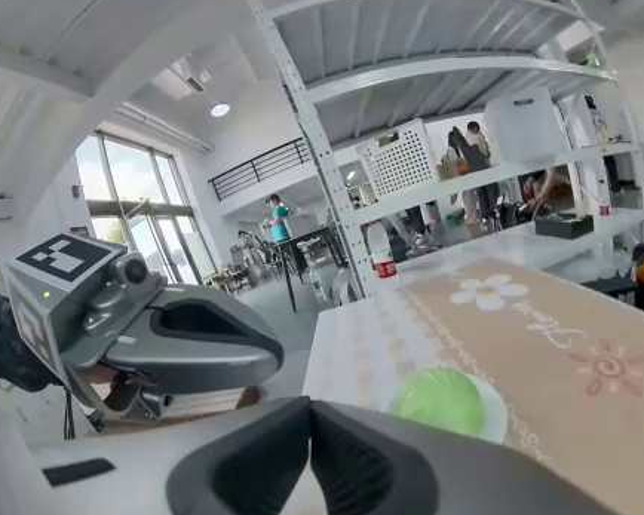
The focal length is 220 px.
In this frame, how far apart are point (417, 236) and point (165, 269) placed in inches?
178.80

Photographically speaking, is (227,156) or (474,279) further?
(227,156)

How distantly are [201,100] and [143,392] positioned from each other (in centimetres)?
672.3

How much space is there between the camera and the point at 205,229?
5645 mm

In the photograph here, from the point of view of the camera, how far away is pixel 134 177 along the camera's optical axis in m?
3.96

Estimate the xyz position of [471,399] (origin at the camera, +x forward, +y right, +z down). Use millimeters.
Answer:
(179, 157, 142)

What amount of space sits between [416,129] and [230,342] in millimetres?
792

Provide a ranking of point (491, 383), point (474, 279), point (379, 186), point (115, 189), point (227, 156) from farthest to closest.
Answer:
point (227, 156)
point (115, 189)
point (379, 186)
point (474, 279)
point (491, 383)

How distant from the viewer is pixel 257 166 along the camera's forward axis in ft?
20.83

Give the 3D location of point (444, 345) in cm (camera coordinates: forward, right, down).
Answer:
(34.5, 21.6, 14.8)

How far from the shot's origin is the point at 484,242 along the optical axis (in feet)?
3.74

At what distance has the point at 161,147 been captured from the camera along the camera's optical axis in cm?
486.3

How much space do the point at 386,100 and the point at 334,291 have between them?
1128 millimetres

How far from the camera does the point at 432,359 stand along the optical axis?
0.32 meters

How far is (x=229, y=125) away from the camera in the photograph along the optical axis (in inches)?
228.60

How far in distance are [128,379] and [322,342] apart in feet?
1.50

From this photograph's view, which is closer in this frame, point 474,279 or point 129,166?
point 474,279

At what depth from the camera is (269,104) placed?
18.579 ft

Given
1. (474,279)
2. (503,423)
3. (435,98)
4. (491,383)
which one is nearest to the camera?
(503,423)

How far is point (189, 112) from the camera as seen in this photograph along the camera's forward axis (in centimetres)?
484.8

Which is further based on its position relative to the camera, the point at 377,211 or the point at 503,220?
the point at 503,220

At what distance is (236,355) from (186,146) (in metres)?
7.48

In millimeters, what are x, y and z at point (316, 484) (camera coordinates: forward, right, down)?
(179, -3, 257)
